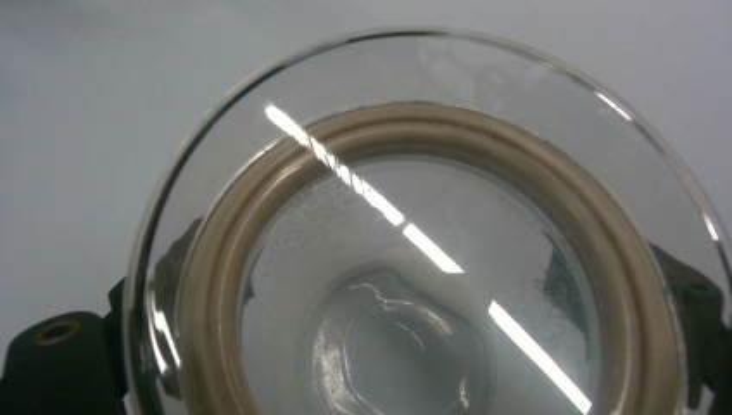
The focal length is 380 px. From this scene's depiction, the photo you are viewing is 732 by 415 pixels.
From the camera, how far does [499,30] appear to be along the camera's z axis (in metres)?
0.231

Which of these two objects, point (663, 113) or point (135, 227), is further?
point (663, 113)

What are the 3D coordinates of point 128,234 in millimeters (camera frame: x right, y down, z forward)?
(-108, 12, 170)

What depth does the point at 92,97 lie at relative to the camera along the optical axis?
0.211m

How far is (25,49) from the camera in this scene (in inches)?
9.11

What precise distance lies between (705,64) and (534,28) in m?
0.095

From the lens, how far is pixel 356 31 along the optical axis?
22.9cm

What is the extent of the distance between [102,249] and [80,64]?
0.428 feet

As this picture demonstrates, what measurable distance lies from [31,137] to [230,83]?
107 millimetres

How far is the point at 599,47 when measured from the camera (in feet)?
0.727

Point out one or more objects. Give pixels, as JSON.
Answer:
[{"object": "clear glass lid", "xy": [415, 251]}]

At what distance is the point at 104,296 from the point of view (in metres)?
0.156

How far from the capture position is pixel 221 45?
22.9 centimetres

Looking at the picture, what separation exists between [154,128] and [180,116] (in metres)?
0.015

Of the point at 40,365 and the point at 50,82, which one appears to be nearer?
the point at 40,365

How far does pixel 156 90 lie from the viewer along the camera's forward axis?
0.696 feet

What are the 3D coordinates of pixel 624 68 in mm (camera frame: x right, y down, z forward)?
(148, -79, 213)
